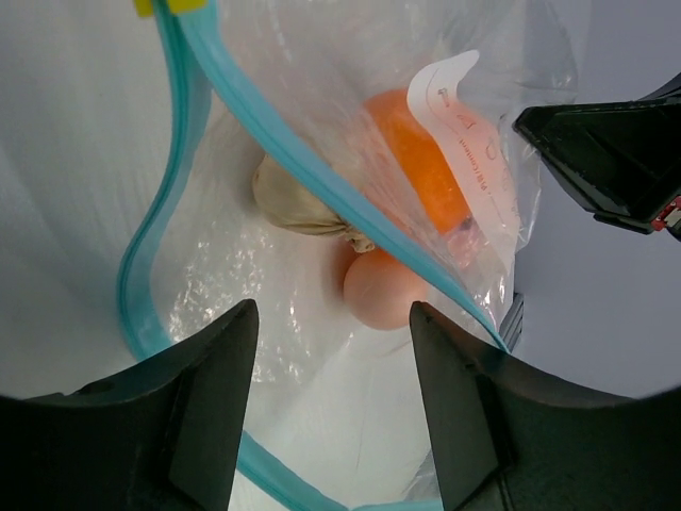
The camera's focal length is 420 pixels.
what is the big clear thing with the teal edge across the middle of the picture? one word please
bag
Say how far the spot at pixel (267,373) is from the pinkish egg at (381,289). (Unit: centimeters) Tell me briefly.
Going straight from the spot at pixel (267,373) to the pinkish egg at (381,289) covers 7.2 cm.
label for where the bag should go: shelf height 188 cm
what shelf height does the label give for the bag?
the label gives a shelf height of 188 cm.
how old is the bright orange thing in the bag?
can't tell from a photo
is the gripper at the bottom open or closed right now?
it's open
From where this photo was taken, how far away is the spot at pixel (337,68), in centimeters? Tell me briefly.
The distance from the camera to the spot at pixel (337,68) is 21.4 cm.
